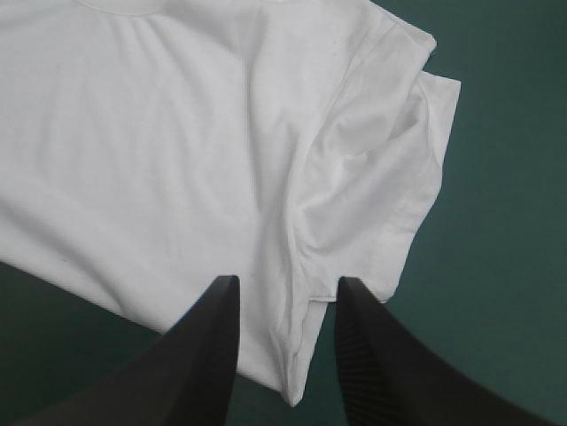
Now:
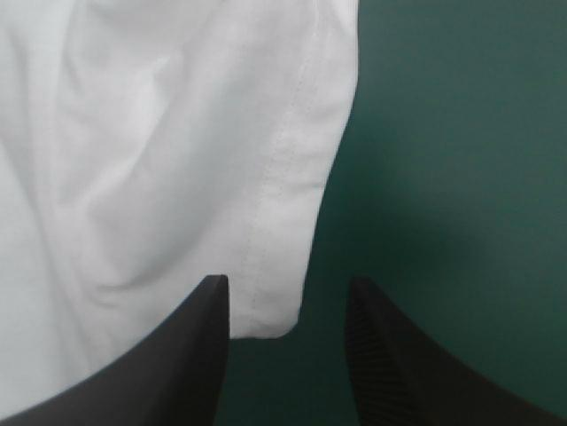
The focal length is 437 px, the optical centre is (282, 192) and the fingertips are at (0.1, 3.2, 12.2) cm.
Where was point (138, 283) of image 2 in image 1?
[321, 251]
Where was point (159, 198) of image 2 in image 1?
[343, 212]
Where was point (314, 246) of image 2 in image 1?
[406, 260]
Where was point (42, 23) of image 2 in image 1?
[307, 125]
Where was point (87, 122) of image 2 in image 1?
[320, 170]
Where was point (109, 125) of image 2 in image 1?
[327, 175]
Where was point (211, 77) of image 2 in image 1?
[385, 165]
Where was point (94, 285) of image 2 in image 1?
[304, 244]
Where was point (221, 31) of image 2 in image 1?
[394, 148]
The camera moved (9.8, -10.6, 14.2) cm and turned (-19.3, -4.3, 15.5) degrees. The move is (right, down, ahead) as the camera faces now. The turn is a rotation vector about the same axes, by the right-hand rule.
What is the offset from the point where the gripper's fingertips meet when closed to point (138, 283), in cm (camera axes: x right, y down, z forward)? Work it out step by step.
Match in image 1: (321, 251)
Lens distortion: small
With the camera's turn undone = (321, 251) rotated by (19.3, 4.3, -15.5) degrees = (350, 86)
Parallax in x = 350 - 138 = 212 px
Pixels from centre = 350 - 282 = 68 px
Depth = (focal length · move right - pixels from centre · move ahead) / parallax = (437 · 9.8 - 68 · 14.2) / 212 = (4282.6 - 965.6) / 212 = 3317 / 212 = 15.6 cm
Right of the camera = (x - centre x) · depth / focal length = (138 - 282) · 15.6 / 437 = -5.1 cm
Down from the camera = (y - centre y) · depth / focal length = (283 - 192) · 15.6 / 437 = 3.2 cm
Offset = (right, down, depth) - fingertips = (-5.1, 3.2, 15.6) - (0.1, 3.2, 12.2) = (-5.2, 0.0, 3.4) cm
Between the fingers? no
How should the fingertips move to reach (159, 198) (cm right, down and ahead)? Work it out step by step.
Match in image 1: (343, 212)
Lens distortion: small
With the camera's turn undone = (343, 212) rotated by (19.3, 4.3, -15.5) degrees = (363, 39)
Parallax in x = 363 - 159 = 204 px
Pixels from centre = 363 - 282 = 81 px
Depth = (focal length · move right - pixels from centre · move ahead) / parallax = (437 · 9.8 - 81 · 14.2) / 204 = (4282.6 - 1150.2) / 204 = 3132.4 / 204 = 15.4 cm
Right of the camera = (x - centre x) · depth / focal length = (159 - 282) · 15.4 / 437 = -4.3 cm
Down from the camera = (y - centre y) · depth / focal length = (198 - 192) · 15.4 / 437 = 0.2 cm
Offset = (right, down, depth) - fingertips = (-4.3, 0.2, 15.4) - (0.1, 3.2, 12.2) = (-4.4, -3.0, 3.2) cm
Between the fingers? no
